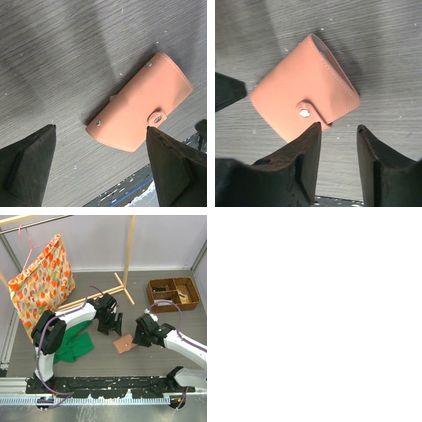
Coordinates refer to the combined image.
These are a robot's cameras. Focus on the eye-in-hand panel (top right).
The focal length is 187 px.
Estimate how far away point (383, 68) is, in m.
0.17
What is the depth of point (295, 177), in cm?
6.9
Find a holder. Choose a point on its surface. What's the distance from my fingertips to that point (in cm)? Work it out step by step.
Where the fingertips would meet: at (338, 128), depth ≈ 14.9 cm
Holder: at (304, 92), depth ≈ 17.5 cm
Forward = object depth − fingertip depth = 17.5 − 14.9 = 2.6 cm
Right of the fingertips ≈ -3.3 cm
Down from the fingertips ≈ -3.0 cm
Straight-line distance = √(forward² + right² + down²) = √(2.6² + (-3.3)² + (-3.0)²) = 5.2 cm
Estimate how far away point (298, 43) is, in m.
0.18
